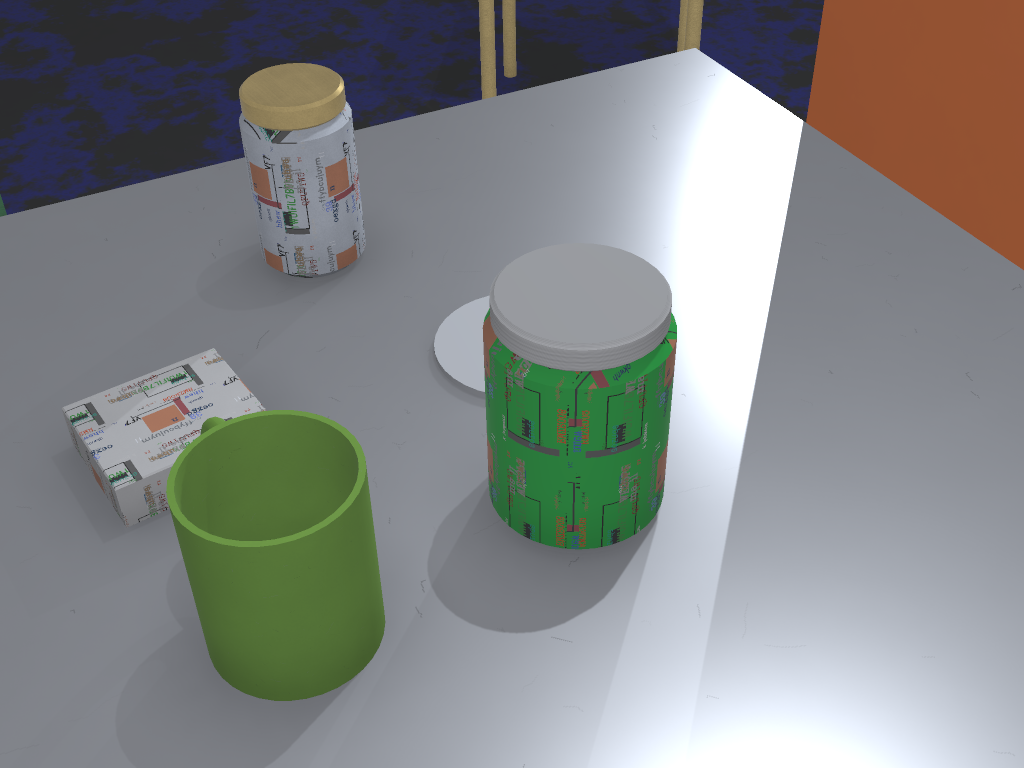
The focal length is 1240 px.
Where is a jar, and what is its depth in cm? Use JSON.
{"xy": [578, 393], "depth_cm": 52.3}
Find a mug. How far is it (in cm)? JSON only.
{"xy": [288, 586], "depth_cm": 48.4}
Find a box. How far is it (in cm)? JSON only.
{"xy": [152, 428], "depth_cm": 62.4}
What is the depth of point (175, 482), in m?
0.497
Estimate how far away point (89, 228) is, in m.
0.822
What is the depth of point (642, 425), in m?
0.547
